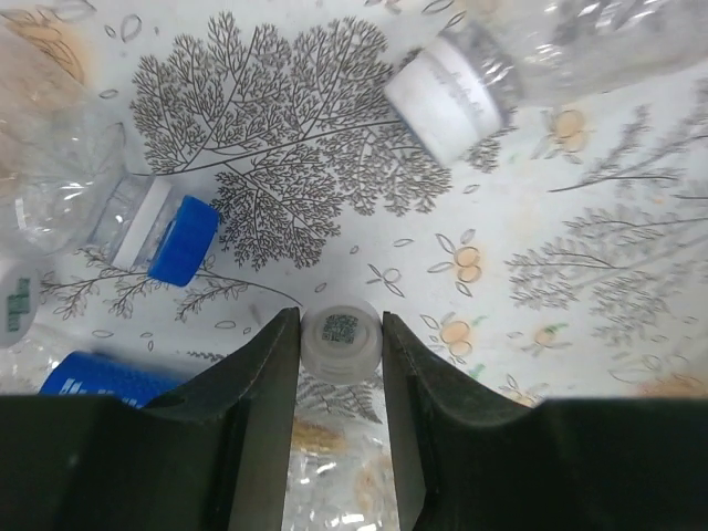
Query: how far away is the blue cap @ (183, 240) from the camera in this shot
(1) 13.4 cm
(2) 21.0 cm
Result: 1
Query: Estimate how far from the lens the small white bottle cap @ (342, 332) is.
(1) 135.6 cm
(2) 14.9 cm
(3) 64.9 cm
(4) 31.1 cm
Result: 2
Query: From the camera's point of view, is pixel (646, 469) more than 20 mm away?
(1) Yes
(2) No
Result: 1
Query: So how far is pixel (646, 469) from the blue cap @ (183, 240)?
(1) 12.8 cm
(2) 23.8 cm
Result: 1
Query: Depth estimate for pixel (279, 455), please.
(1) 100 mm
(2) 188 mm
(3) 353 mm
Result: 1
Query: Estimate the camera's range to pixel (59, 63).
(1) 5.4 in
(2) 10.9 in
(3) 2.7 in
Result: 1
